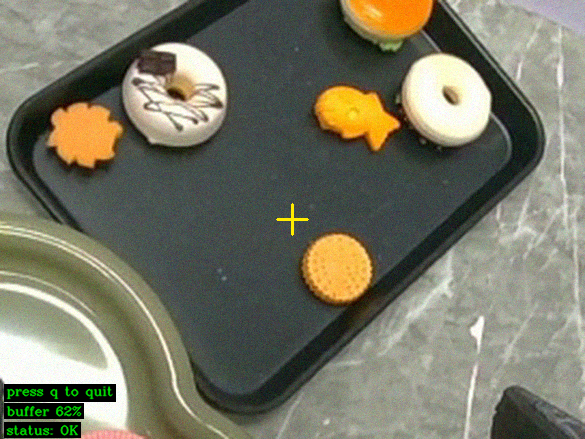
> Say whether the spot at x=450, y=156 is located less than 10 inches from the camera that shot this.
nope
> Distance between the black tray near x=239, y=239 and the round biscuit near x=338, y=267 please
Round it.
~3 inches
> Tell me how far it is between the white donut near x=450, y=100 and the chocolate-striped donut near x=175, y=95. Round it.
~8 inches
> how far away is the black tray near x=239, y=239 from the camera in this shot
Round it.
~22 inches
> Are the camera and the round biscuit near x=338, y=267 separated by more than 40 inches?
nope
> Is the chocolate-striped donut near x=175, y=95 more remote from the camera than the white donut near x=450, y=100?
nope
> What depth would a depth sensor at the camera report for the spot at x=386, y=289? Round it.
~23 inches
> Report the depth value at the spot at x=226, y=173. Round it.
~22 inches
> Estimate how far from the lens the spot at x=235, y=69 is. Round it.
~24 inches
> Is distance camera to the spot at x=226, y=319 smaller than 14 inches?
nope
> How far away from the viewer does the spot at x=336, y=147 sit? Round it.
~24 inches
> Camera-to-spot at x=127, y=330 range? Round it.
~10 inches
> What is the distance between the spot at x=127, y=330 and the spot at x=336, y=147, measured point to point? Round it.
~15 inches
